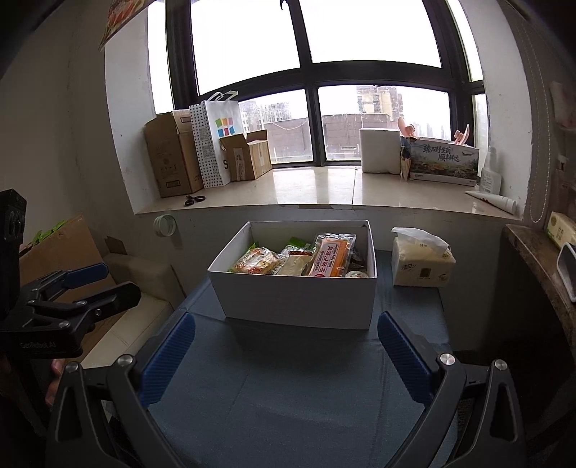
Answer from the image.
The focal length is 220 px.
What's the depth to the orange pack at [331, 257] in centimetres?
41.0 cm
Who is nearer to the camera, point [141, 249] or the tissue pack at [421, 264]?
the tissue pack at [421, 264]
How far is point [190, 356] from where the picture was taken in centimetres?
35.4 cm
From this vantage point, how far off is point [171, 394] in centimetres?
28.1 cm
